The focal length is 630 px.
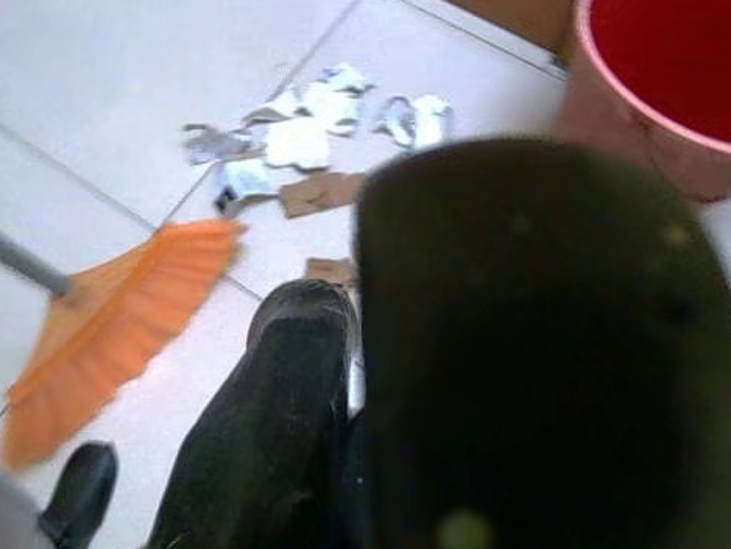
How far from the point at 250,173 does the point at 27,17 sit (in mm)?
474

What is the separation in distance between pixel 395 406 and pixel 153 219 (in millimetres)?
837

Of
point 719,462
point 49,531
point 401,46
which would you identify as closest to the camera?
point 719,462

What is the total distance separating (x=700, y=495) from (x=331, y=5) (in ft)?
3.31

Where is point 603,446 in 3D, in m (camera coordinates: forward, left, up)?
(0.074, -0.028, -0.020)

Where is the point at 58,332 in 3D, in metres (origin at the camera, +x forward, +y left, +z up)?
(0.788, 0.386, -0.073)

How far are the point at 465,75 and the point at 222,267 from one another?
0.45m

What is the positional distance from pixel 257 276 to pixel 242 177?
143 millimetres

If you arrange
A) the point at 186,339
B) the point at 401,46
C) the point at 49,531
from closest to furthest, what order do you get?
the point at 49,531 → the point at 186,339 → the point at 401,46

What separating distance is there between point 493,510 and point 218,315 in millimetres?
761

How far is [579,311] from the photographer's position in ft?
0.27

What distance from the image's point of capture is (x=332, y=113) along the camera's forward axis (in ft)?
2.94

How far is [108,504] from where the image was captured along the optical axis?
2.313 feet

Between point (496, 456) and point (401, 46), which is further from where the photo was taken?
point (401, 46)

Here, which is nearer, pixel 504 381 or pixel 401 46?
pixel 504 381

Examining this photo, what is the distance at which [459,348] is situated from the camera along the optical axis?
0.08 m

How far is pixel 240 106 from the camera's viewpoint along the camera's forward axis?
912 millimetres

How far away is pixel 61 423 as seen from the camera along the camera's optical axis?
2.465 feet

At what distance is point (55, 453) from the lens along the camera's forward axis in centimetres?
74.2

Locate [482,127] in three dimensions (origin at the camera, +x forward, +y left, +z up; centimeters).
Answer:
(89.6, -16.9, 21.4)

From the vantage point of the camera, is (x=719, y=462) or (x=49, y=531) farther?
(x=49, y=531)

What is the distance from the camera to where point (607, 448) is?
0.241 ft

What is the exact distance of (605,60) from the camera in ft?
2.51
